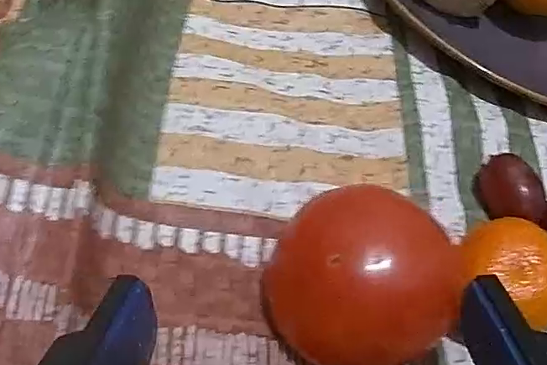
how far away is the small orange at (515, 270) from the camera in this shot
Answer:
0.131 m or so.
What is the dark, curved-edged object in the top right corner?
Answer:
A plate or tray
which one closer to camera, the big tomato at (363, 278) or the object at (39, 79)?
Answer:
The big tomato, it seems.
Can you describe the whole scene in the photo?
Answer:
A gripper's dark fingertips reach in from the bottom over a patterned cloth with green, tan, white and reddish-brown areas. A shiny red tomato-like item sits between them, with an orange fruit and a small dark red oval item to its right. Part of a dark round plate or tray holding other items shows in the top right corner.
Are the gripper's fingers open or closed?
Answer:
Open
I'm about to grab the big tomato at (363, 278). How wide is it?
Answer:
I'd say 0.049 m.
